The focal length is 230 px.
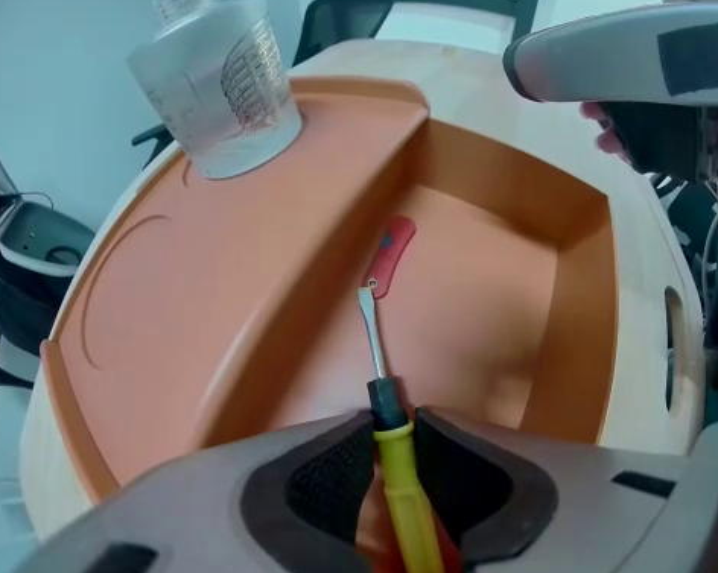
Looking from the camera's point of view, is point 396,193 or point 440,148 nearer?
point 440,148

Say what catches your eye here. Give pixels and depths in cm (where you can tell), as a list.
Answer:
- orange box [586,288]: 8.9 cm
- screwdriver [406,502]

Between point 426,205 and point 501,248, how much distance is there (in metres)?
0.06

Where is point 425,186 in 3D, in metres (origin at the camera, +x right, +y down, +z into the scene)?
(0.049, -0.077, 0.164)

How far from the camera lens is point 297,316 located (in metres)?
0.09

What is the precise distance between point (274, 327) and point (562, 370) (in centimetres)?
13.2

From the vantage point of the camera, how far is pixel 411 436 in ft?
0.31

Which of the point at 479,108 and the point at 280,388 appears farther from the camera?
the point at 479,108

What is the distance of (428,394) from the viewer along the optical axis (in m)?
0.11

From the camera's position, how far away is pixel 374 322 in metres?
0.12

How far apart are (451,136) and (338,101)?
74 millimetres

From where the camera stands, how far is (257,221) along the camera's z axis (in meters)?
0.09

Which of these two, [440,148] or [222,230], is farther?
[440,148]

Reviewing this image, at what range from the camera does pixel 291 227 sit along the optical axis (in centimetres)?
8.4

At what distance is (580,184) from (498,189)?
0.171ft

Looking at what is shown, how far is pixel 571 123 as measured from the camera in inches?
8.82

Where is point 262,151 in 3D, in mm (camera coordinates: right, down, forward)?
(-47, -64, 99)

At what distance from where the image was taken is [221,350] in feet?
0.22
